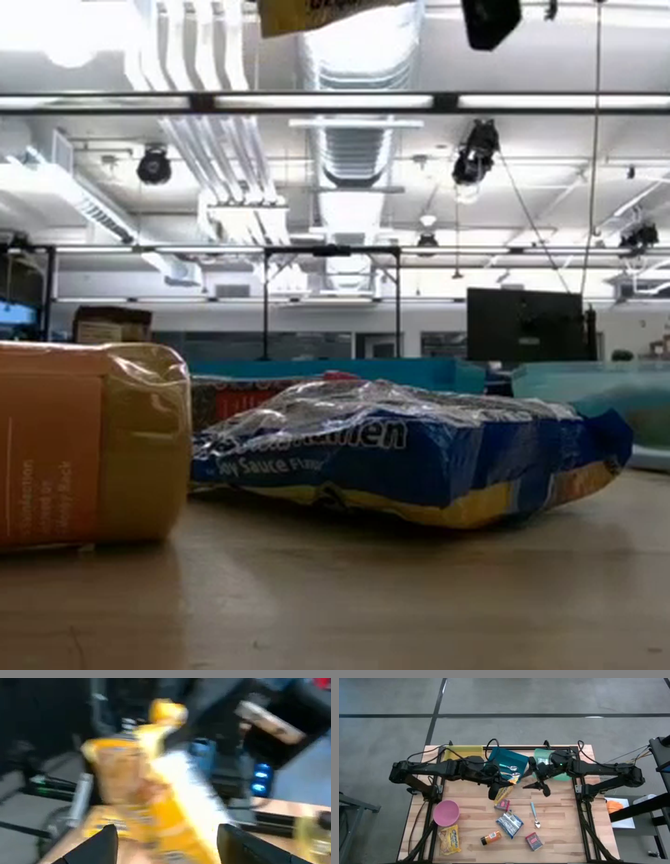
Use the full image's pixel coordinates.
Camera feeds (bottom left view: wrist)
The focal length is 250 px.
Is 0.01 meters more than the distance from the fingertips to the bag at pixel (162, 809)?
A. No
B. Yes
A
